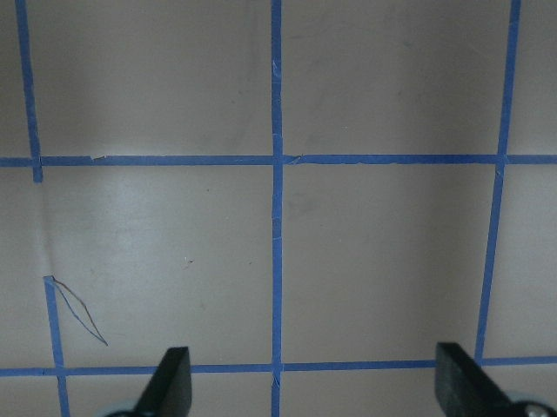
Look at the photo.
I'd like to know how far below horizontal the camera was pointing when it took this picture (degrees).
78 degrees
